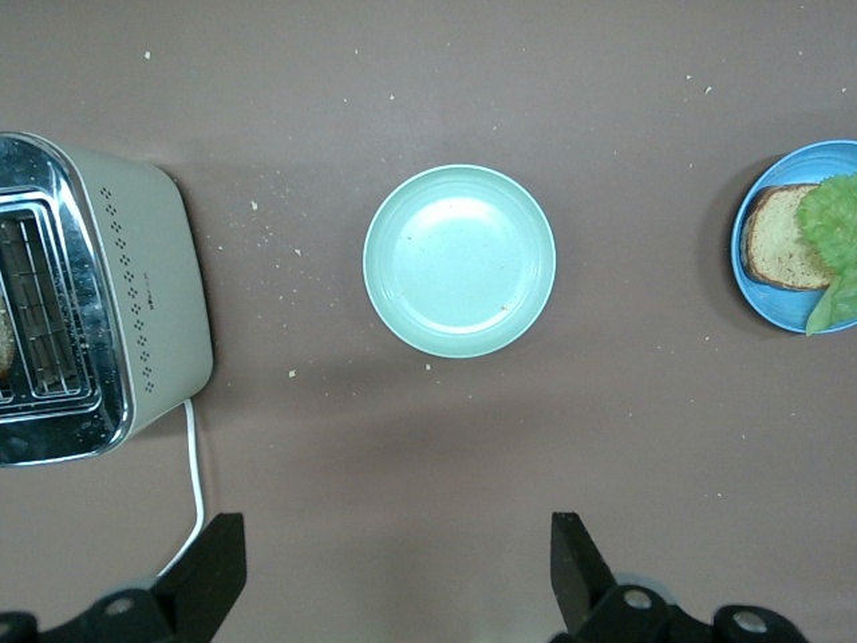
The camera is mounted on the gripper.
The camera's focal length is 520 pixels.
Query: If this photo were printed and then turned round through a half circle, which side would the toaster be on, right or left?
Result: right
Query: If an object at the centre and the toaster were listed from left to right, would the toaster be listed before or after the centre object?
Result: before
